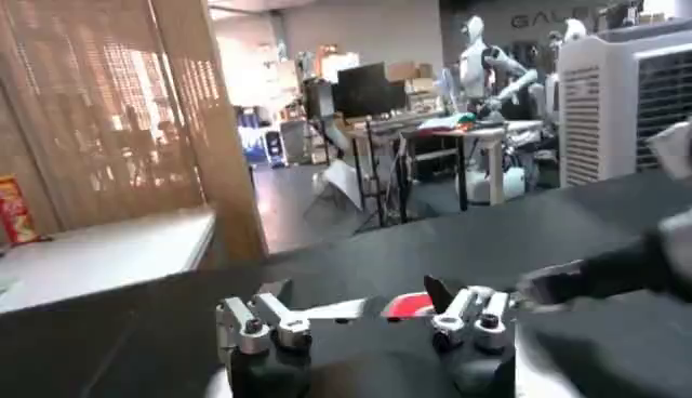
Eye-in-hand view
what is distance of the spot at 261,106 to the camera
(A) 1.5m
(B) 3.2m
(C) 6.5m
Answer:
C
how far away is the spot at 195,141 from the camera in this shot
(A) 0.3m
(B) 0.6m
(C) 1.2m
(D) 0.1m
Answer:
C
Report the depth value at the spot at 494,282.
(A) 0.5m
(B) 0.9m
Answer:
A
The spot at 230,226 vs the spot at 398,61: is the first one nearer the camera?
(A) Yes
(B) No
Answer:
A
The spot at 342,130: less than 9.2m from camera?
(A) Yes
(B) No
Answer:
A
what depth is the spot at 443,125 at
(A) 0.6m
(B) 3.7m
(C) 1.2m
(D) 2.1m
Answer:
D
Please determine how far apart the spot at 398,61 and the spot at 230,226 are.
(A) 4.0m
(B) 6.1m
Answer:
B
